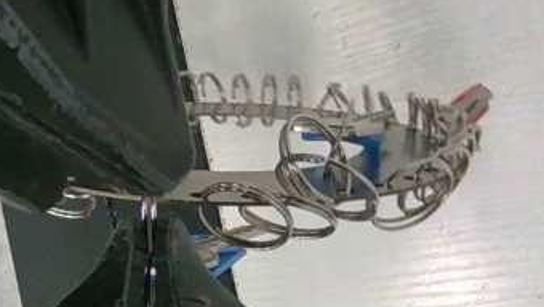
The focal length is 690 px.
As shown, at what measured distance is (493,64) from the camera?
1.100 ft

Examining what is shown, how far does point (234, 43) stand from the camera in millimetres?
355

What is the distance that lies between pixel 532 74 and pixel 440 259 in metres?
0.094

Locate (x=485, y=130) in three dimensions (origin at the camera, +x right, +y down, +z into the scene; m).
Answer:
(0.096, -0.011, 0.337)

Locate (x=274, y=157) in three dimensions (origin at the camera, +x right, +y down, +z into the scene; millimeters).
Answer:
(0, 2, 356)

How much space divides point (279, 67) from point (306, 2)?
35 millimetres

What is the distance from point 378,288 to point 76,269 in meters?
0.163

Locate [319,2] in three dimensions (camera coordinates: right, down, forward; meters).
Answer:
(0.021, -0.074, 0.347)

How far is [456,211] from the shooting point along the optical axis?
1.121 ft

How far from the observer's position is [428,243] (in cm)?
34.5

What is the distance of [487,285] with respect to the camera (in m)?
0.341

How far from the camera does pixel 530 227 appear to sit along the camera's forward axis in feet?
1.104

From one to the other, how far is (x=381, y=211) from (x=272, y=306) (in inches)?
2.91

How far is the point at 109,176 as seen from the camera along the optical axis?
11.5 cm

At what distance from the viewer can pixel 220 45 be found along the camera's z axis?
357 mm

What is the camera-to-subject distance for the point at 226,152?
359mm
